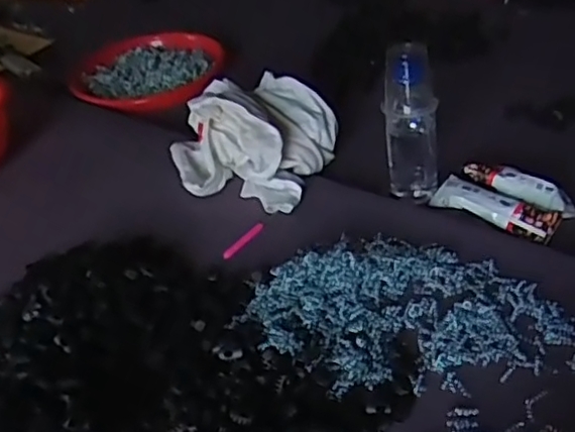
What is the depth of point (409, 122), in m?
0.739
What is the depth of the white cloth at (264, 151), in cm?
84.4
